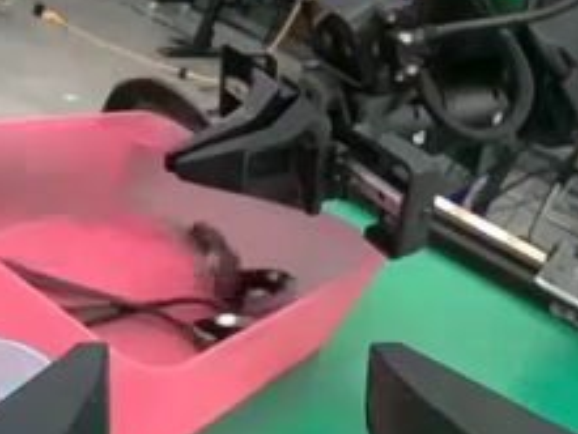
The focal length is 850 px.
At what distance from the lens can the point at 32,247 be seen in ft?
1.49

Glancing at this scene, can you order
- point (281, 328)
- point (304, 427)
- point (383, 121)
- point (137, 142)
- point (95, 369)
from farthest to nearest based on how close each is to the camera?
point (137, 142) → point (383, 121) → point (304, 427) → point (281, 328) → point (95, 369)

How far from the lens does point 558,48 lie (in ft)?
1.61

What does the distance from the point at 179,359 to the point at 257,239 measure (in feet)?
0.39

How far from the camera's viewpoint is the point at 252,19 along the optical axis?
4667 millimetres

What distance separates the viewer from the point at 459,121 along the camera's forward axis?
0.47m

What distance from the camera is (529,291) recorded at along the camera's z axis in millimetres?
731

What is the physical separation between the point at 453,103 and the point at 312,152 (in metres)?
0.09

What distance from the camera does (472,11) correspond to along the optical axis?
45.3 centimetres

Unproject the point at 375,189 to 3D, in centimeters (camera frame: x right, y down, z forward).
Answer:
(4.2, -1.4, 44.7)

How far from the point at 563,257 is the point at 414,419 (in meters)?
0.76

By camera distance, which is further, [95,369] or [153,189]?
[153,189]

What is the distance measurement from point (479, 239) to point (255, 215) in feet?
1.10

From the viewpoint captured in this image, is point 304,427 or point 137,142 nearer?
point 304,427

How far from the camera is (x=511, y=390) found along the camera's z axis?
1.832 feet

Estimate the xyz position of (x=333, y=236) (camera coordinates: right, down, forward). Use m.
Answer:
(0.023, 0.011, 0.499)

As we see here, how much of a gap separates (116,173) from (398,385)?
451 mm

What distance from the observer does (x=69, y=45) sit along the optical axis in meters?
3.72

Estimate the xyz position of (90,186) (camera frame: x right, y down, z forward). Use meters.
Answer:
(-0.122, -0.018, 0.508)

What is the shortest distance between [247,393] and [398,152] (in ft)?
0.47

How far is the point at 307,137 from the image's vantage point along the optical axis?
1.472ft

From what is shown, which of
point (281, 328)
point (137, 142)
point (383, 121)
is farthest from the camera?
point (137, 142)
